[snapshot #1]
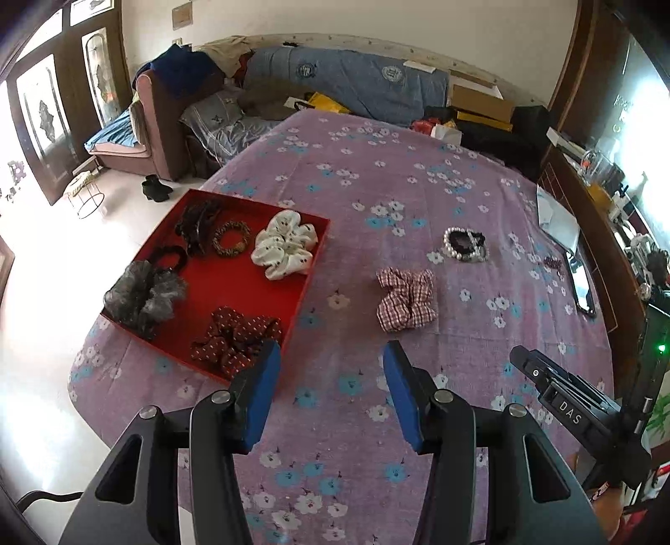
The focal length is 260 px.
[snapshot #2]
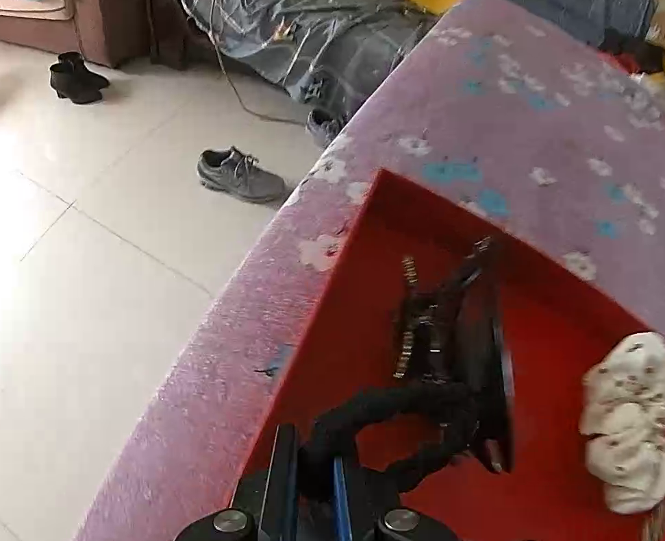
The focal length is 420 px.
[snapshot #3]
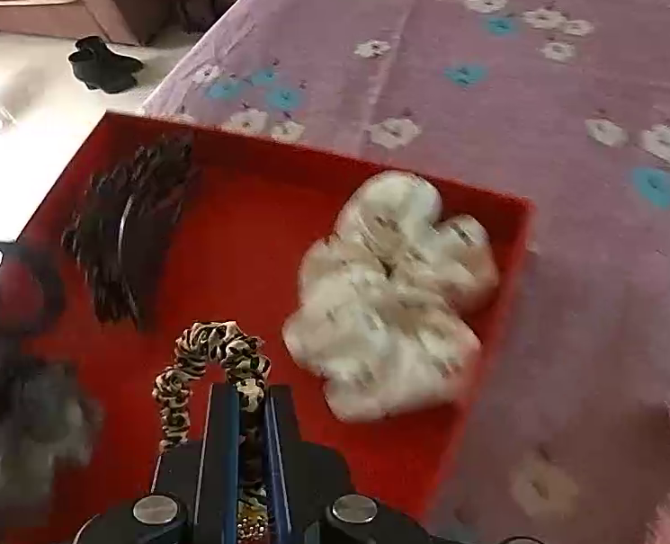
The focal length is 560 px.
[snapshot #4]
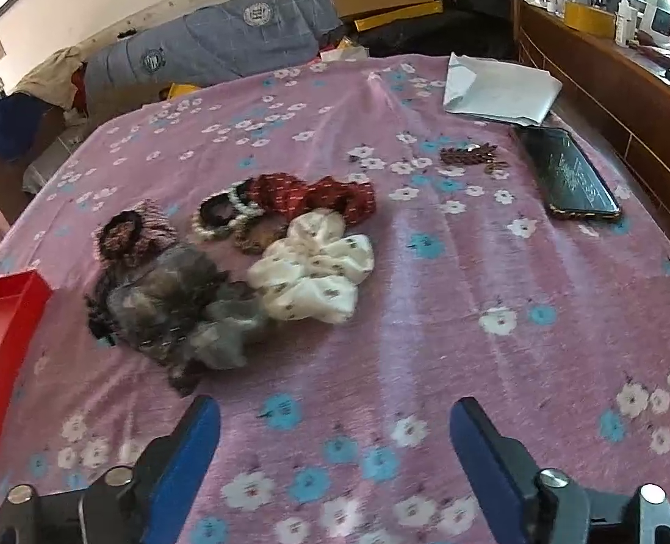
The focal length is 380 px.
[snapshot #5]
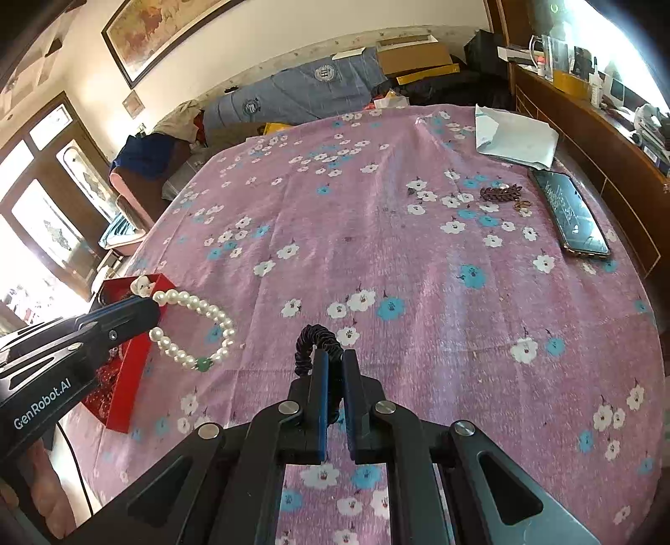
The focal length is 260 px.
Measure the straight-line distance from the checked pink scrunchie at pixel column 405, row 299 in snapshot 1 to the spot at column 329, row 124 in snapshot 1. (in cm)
53.2 cm.
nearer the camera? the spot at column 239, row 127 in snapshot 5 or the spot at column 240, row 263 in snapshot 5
The spot at column 240, row 263 in snapshot 5.
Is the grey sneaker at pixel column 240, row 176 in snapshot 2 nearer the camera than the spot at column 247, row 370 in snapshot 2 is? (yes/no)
No.
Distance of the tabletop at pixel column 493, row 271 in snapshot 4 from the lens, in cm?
25.5 cm.
